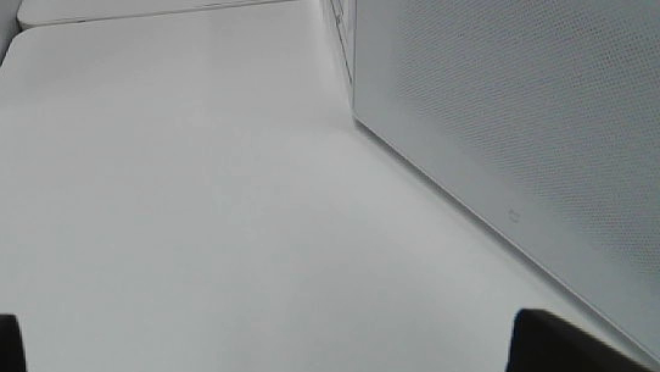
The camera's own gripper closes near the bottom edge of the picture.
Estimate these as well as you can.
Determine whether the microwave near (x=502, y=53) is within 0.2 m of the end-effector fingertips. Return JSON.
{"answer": false}
